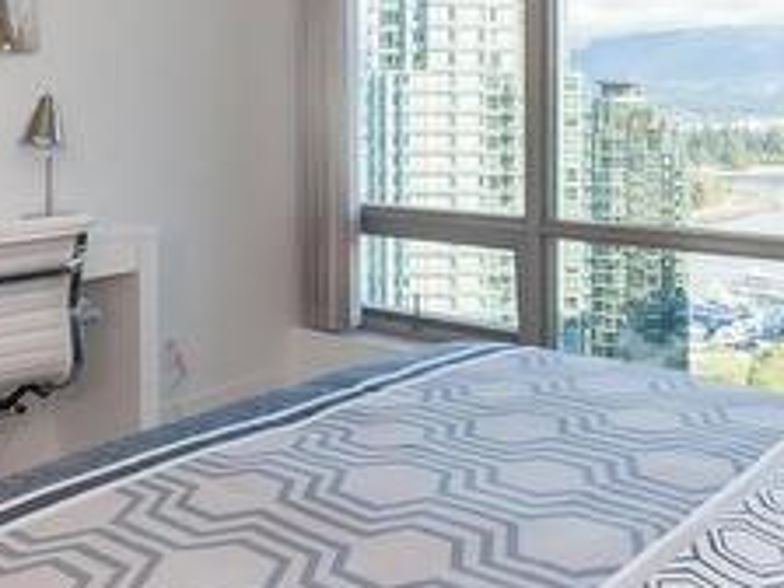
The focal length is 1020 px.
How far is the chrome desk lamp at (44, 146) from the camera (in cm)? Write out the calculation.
Endpoints: (38, 96), (50, 216)
Physical size ≈ 36.5 cm
Apparent size = √((50 − 38)² + (216 − 96)²) = 121 px
Depth = focal length × physical size / apparent size = 1020 × 36.5 / 121 = 307.7 cm
